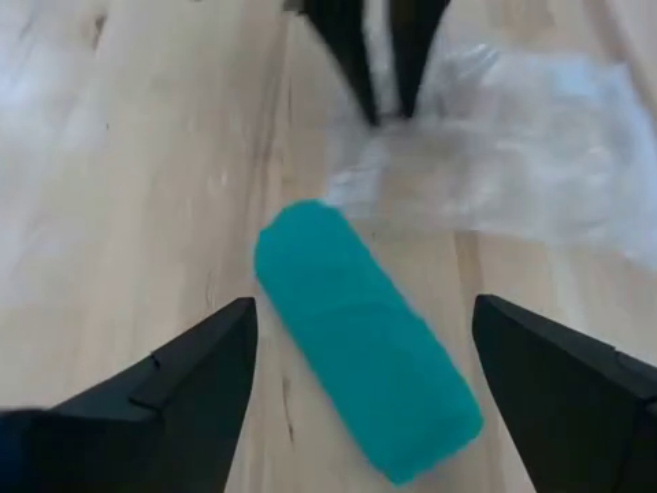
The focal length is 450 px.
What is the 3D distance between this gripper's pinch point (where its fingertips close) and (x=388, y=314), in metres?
0.05

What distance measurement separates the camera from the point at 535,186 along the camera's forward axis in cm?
23.1

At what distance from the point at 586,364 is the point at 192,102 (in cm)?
25.5

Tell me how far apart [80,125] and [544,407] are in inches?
10.91

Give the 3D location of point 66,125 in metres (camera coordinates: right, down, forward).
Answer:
(-0.156, -0.072, 0.258)

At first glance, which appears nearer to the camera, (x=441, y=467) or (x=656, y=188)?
(x=441, y=467)

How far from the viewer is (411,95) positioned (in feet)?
0.81

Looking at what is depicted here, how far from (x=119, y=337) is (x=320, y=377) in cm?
10.0

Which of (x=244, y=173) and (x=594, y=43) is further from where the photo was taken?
(x=594, y=43)

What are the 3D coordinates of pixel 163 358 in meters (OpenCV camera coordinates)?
(-0.027, 0.018, 0.071)

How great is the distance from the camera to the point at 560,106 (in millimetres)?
257

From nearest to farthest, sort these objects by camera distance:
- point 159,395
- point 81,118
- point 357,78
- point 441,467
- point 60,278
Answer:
1. point 159,395
2. point 441,467
3. point 60,278
4. point 357,78
5. point 81,118

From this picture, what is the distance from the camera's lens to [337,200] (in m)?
0.23

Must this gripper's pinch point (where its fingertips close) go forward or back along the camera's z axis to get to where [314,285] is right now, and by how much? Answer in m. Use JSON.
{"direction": "forward", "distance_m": 0.056}

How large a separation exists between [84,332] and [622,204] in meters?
0.27

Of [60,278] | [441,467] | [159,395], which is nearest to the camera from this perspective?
[159,395]

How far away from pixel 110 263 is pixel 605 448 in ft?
0.70

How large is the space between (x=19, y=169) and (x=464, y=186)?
246 millimetres

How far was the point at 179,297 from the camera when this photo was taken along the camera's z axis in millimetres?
207

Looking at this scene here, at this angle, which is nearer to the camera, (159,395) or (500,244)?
(159,395)

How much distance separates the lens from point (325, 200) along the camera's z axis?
0.756 feet

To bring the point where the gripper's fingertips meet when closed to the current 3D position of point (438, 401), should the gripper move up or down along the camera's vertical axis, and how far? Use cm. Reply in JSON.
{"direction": "down", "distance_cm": 3.6}

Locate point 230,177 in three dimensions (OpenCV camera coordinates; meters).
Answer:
(-0.053, -0.038, 0.238)

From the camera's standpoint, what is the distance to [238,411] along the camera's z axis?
0.289 feet

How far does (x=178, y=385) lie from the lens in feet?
0.21

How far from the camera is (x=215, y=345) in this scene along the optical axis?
7.6 centimetres

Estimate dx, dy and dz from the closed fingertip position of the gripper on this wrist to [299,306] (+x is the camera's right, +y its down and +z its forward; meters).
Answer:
(-0.020, 0.004, 0.055)
